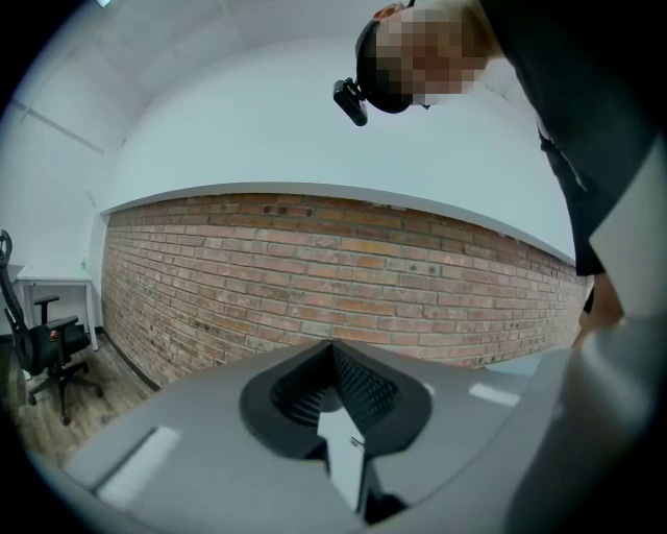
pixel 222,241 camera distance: 63 cm
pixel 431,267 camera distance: 58 cm
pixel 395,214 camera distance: 60 cm
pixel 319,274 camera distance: 60 cm
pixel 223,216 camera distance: 64 cm
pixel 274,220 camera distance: 62 cm
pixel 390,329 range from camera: 58 cm
